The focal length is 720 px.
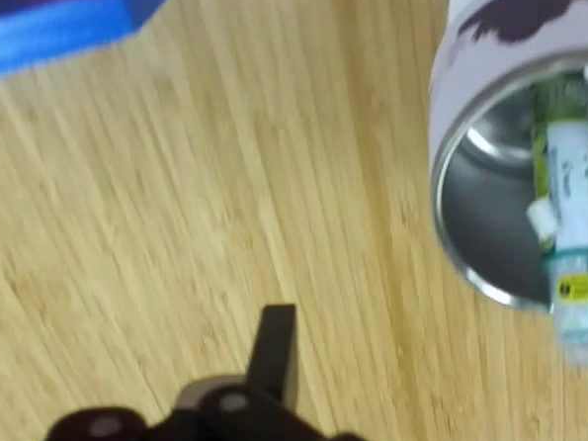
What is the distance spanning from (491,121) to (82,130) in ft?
0.63

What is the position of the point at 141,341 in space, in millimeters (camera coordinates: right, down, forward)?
(-89, 72, 439)

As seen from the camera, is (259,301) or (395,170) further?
(259,301)

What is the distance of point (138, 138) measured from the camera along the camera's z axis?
355 millimetres

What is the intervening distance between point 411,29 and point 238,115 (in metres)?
0.09

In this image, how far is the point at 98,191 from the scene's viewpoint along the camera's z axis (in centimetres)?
37.9

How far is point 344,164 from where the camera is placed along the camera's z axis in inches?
13.54

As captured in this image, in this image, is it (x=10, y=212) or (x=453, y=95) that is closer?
(x=453, y=95)

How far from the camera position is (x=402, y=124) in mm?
326

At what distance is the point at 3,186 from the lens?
0.39 meters

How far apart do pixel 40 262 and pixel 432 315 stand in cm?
21.8

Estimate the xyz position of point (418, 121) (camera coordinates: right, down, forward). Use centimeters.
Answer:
(5.6, -4.5, 32.4)

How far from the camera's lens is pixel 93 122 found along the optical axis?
354mm

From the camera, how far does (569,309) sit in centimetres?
22.0

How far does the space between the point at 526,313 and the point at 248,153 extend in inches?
6.64

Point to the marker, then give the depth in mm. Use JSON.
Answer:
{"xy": [577, 210], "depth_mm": 225}

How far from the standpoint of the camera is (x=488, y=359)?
40.0 cm

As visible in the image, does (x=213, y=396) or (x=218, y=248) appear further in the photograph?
(x=218, y=248)
